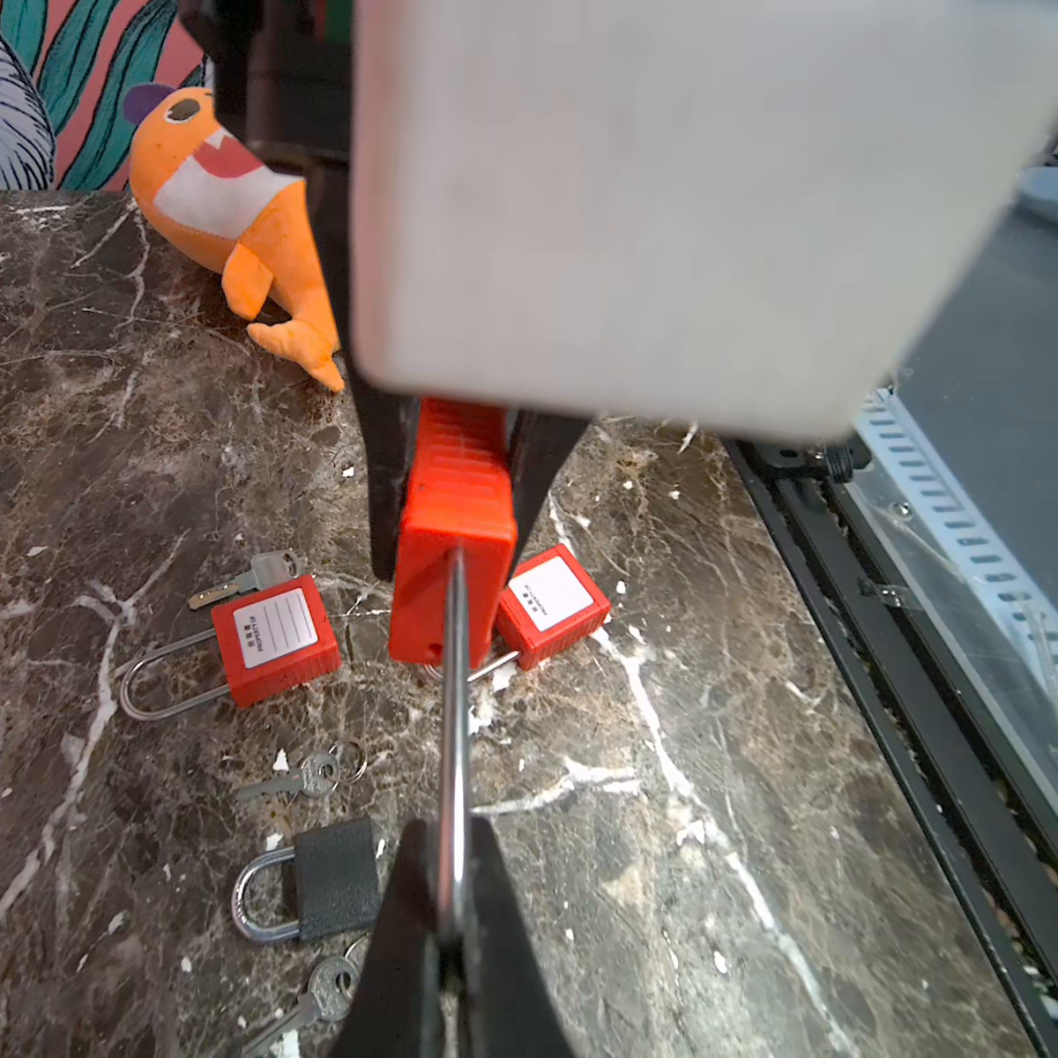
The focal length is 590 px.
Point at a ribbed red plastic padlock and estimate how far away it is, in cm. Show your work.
Pixel: (452, 514)
Opposite edges: (401, 529), (516, 541)
Apparent span = √((516 - 401)² + (541 - 529)²) = 116 px
True span ≈ 2.0 cm
Depth = focal length × true span / apparent span = 590 × 2.0 / 116 = 10.2 cm
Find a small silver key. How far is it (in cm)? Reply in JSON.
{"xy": [307, 778], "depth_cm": 23.6}
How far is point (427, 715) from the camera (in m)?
0.255
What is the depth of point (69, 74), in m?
0.511
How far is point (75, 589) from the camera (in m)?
0.281
